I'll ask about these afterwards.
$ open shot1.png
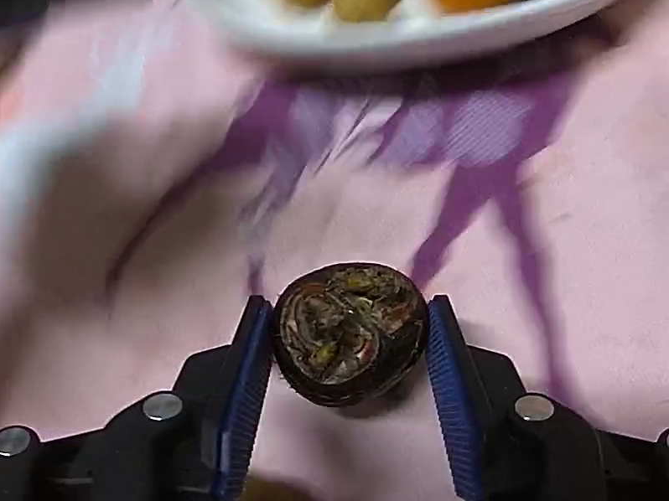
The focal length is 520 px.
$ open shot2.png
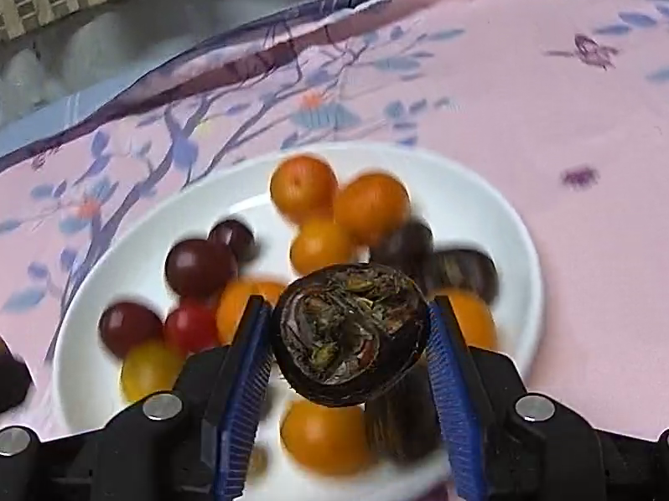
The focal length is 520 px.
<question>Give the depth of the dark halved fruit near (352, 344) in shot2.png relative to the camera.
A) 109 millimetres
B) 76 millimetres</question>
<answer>A</answer>
